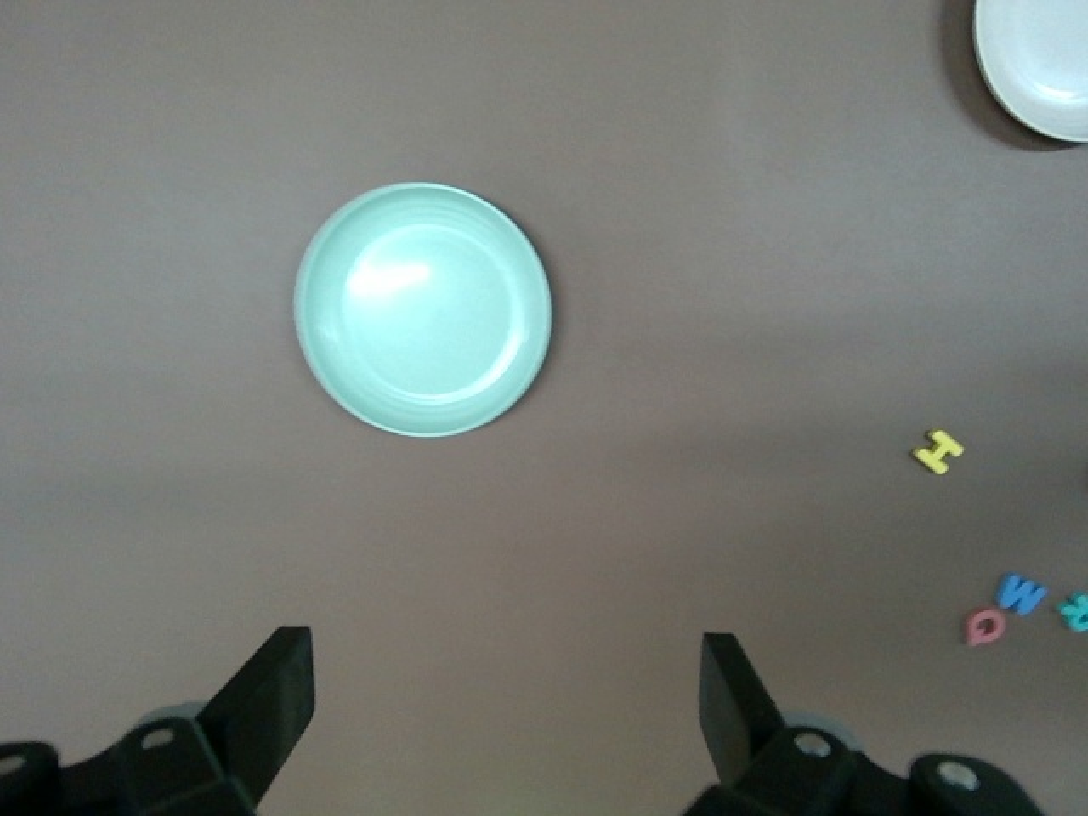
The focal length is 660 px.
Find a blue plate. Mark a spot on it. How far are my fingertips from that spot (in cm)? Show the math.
Where the fingertips would meet: at (508, 664), depth: about 16.4 cm
Blue plate: at (420, 293), depth: about 54.1 cm
Forward = object depth - fingertip depth = 54.1 - 16.4 = 37.7 cm
Right of the fingertips: about -9.5 cm
Down from the fingertips: about -16.2 cm
Total distance = sqrt(forward^2 + right^2 + down^2) = sqrt(37.7^2 + (-9.5)^2 + (-16.2)^2) = 42.1 cm
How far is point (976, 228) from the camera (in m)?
0.546
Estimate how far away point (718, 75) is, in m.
0.518
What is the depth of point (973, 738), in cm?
63.9
